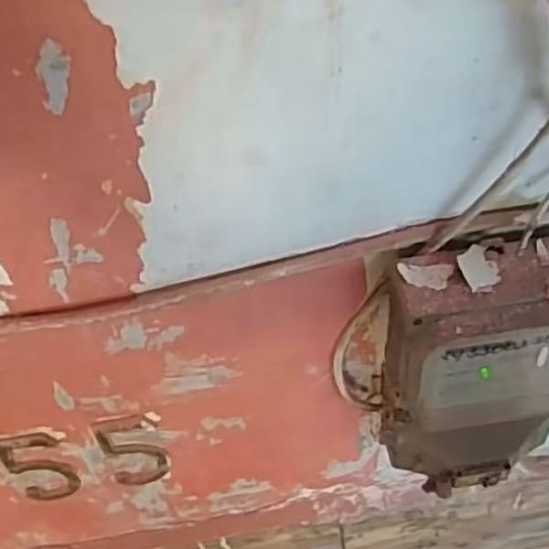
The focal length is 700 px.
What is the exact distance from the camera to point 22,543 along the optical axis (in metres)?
0.656

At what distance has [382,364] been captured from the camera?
0.521m

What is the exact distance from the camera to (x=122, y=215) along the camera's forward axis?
405mm

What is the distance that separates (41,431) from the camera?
0.537 meters

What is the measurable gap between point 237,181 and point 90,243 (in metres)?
0.097

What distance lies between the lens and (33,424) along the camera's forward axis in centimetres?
52.8

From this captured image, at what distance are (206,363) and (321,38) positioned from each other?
0.249 meters

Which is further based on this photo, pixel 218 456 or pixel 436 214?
pixel 218 456

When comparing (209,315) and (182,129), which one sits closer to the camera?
(182,129)

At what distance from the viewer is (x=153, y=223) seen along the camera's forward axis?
1.348 ft

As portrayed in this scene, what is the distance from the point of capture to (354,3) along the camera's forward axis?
0.331 meters

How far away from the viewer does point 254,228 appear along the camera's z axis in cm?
42.1

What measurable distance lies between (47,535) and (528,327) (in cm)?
49.7

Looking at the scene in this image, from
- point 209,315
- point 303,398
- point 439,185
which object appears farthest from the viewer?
point 303,398

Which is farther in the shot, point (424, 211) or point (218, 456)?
point (218, 456)

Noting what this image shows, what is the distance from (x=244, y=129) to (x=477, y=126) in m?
0.129

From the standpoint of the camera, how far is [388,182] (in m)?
0.407

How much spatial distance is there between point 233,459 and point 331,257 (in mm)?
251

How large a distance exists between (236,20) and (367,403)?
0.316 meters

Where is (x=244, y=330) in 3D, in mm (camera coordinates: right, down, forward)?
(-21, 39, 484)

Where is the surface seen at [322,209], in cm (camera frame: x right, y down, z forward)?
(2.9, -3.8, 41.6)

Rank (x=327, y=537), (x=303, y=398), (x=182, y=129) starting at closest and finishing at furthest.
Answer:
1. (x=182, y=129)
2. (x=303, y=398)
3. (x=327, y=537)

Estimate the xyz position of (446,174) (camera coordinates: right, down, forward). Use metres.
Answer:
(0.101, -0.059, 0.408)
